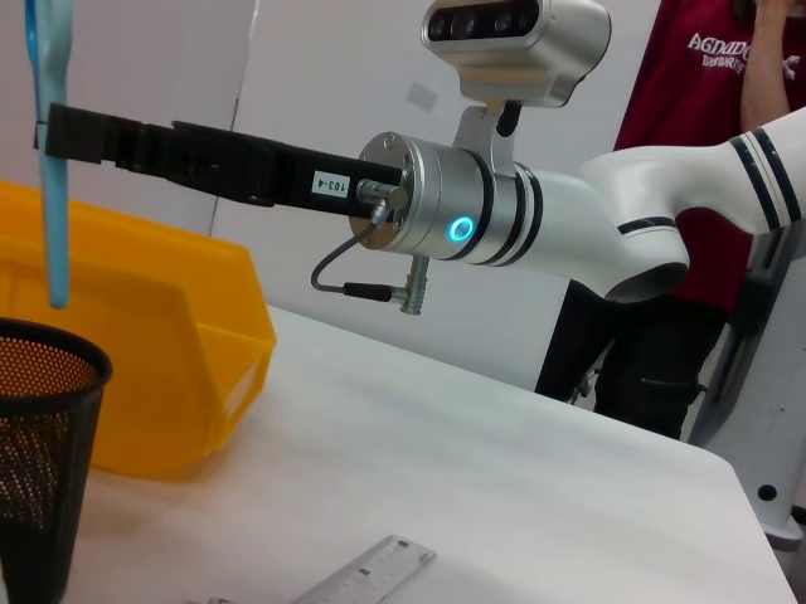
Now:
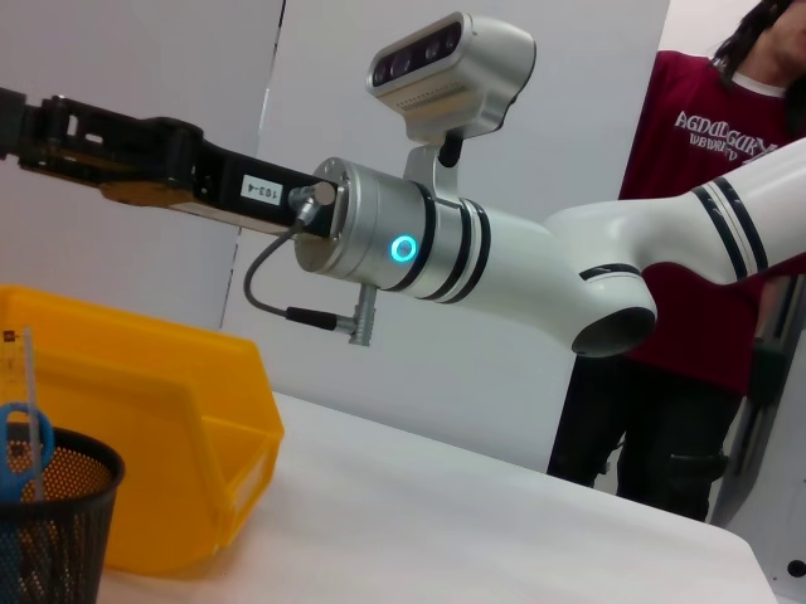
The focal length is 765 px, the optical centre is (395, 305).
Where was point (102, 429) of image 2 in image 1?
[87, 328]
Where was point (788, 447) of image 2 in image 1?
[769, 376]
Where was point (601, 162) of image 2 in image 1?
[613, 73]
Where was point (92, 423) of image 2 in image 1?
[76, 321]
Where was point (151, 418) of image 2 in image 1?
[139, 318]
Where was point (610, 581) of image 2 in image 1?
[599, 498]
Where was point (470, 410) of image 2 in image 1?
[463, 327]
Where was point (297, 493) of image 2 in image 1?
[288, 403]
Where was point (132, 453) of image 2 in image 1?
[122, 354]
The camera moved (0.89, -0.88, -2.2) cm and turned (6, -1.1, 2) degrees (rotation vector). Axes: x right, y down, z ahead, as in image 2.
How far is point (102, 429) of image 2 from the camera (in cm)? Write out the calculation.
Match in image 1: (87, 328)
Lens distortion: small
Without the rotation = (87, 328) rotated by (-6, 1.1, -2) degrees = (104, 419)
Disparity in y = 419 - 429 = -10 px
Pixels from centre = 419 - 305 = 114 px
Depth = (focal length * move down - pixels from centre * move ahead) / disparity = (765 * (-0.88) - 114 * (-2.2)) / (-10) = (-673.2 - (-250.8)) / (-10) = -422.4 / (-10) = 42.2 cm
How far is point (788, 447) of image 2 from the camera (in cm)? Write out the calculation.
Match in image 1: (769, 376)
Lens distortion: small
Without the rotation = (769, 376) rotated by (-6, 1.1, -2) degrees = (797, 445)
Disparity in x = 797 - 788 = 9 px, too small to triangulate
Depth ~ 191.2 cm
